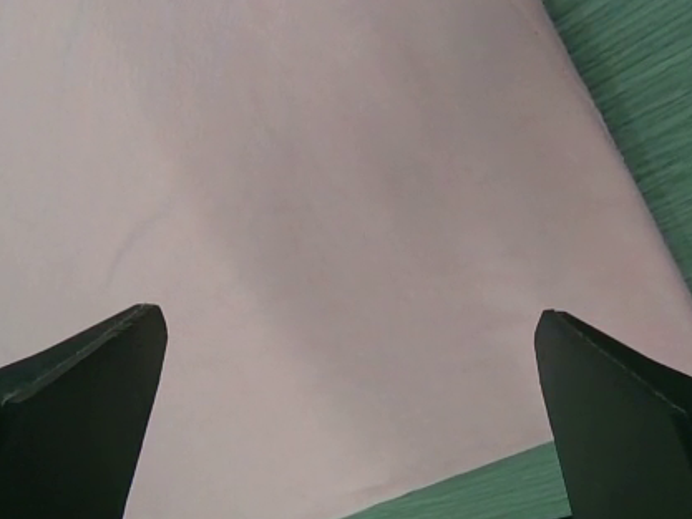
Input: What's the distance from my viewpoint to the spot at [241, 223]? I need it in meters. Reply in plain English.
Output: In camera coordinates, the spot at [241, 223] has a depth of 0.296 meters.
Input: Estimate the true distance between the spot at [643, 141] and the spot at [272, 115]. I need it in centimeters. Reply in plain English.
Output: Measured point to point, the spot at [643, 141] and the spot at [272, 115] are 14.3 centimeters apart.
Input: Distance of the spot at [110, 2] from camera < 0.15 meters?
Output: no
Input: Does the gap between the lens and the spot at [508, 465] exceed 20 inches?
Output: no
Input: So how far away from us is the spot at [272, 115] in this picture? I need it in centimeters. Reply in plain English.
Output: Relative to the camera, the spot at [272, 115] sits at a depth of 27.1 centimeters.
